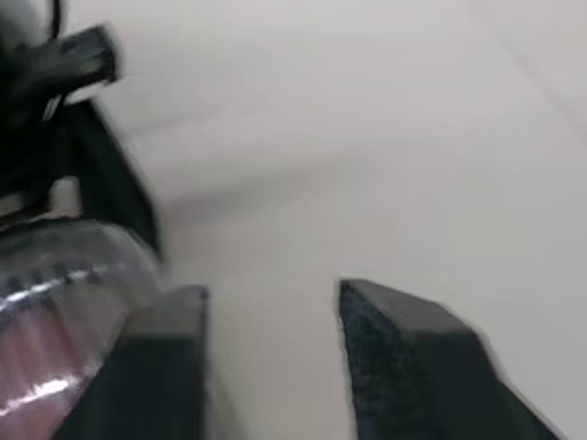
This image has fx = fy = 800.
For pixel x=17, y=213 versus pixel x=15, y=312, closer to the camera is pixel x=15, y=312.
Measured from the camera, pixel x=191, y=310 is 3.2 inches away.
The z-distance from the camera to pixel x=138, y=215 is 7.2 inches.
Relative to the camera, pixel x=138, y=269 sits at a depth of 6.0 inches.
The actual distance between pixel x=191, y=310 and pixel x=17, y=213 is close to 5.8 inches.
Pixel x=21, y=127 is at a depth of 7.6 inches.
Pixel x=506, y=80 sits 12.8 inches from the camera.
